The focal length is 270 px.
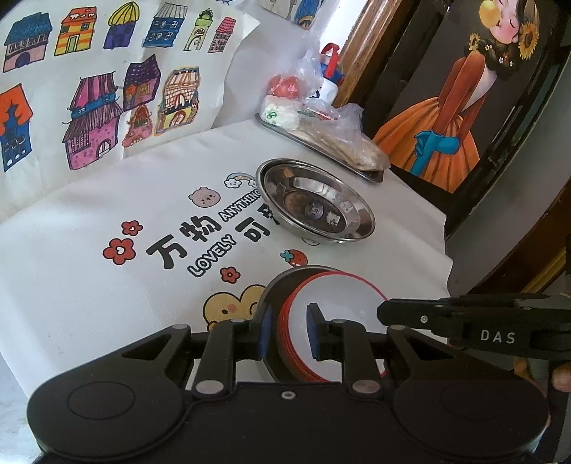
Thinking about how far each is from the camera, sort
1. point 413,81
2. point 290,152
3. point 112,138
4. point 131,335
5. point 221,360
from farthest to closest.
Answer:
point 413,81, point 290,152, point 112,138, point 131,335, point 221,360

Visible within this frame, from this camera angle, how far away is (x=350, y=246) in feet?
1.153

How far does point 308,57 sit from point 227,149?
1.040 ft

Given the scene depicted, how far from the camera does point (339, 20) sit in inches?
19.89

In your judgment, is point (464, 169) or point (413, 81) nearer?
point (413, 81)

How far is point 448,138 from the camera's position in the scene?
93.4 cm

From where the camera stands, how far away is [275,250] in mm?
294

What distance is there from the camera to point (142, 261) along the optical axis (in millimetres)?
216

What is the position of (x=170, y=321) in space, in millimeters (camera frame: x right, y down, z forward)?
(-93, 59, 192)

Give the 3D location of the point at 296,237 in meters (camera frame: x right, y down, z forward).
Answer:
(0.010, -0.010, 0.322)

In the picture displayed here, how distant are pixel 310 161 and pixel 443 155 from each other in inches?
34.03

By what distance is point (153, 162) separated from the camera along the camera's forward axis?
0.314 m

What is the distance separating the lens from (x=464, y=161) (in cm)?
102.9

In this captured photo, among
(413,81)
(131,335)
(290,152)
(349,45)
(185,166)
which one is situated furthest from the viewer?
(413,81)

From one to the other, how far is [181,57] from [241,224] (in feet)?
0.812

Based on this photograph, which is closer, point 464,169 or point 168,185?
point 168,185

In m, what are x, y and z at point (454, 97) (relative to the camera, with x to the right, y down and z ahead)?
(0.660, -0.590, 0.783)

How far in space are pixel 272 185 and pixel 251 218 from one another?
2.27 inches

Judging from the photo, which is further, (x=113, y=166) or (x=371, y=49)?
(x=371, y=49)

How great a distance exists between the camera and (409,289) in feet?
1.118

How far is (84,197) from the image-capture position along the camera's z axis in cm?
22.7

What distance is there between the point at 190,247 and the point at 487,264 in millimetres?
1428

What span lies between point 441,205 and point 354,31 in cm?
103.7
